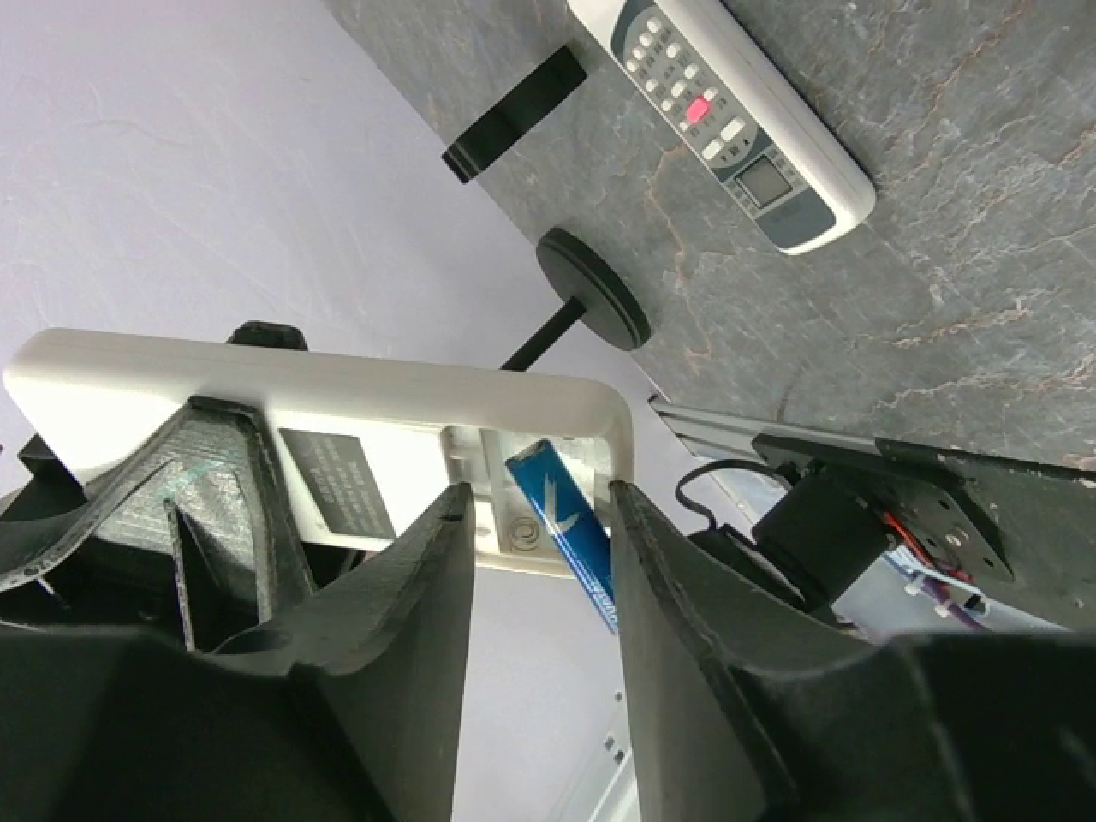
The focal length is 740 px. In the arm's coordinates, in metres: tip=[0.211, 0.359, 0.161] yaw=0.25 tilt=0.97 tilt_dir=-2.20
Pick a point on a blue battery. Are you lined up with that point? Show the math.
Blue battery: pixel (540, 471)
Going straight down, the gripper lands at: (1049, 41)
Gap right in the picture ~ -0.003 m
Gap up in the picture ~ 0.013 m, after correcting for the viewing angle (in raw pixels, the point is below the landing spot)
Picture right, in the arm's axes = (cos(yaw), sin(yaw)) = (cos(0.25), sin(0.25)) = (0.969, 0.247)
Picture up, in the arm's axes = (-sin(yaw), cos(yaw)) = (-0.247, 0.969)
Move = gap right * picture right + gap up * picture up = -0.003 * (0.969, 0.247) + 0.013 * (-0.247, 0.969) = (-0.006, 0.012) m
New position = tip + move = (0.211, 0.359) + (-0.006, 0.012) = (0.205, 0.371) m
Length of the move = sqrt((-0.006)**2 + 0.012**2) = 0.013 m
Lined up (within 0.02 m)? 0.013 < 0.02, so yes
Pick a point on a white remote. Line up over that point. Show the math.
White remote: pixel (682, 47)
Going straight down, the gripper lands at: (1049, 41)
Gap right in the picture ~ -0.080 m
Gap up in the picture ~ -0.071 m
Picture right, in the arm's axes = (cos(yaw), sin(yaw)) = (cos(0.25), sin(0.25)) = (0.969, 0.247)
Picture up, in the arm's axes = (-sin(yaw), cos(yaw)) = (-0.247, 0.969)
Move = gap right * picture right + gap up * picture up = -0.080 * (0.969, 0.247) + (-0.071) * (-0.247, 0.969) = (-0.060, -0.089) m
New position = tip + move = (0.211, 0.359) + (-0.060, -0.089) = (0.151, 0.270) m
Length of the move = sqrt((-0.060)**2 + (-0.089)**2) = 0.107 m
Lined up before the move (within 0.02 m)? 0.107 >= 0.02, so no
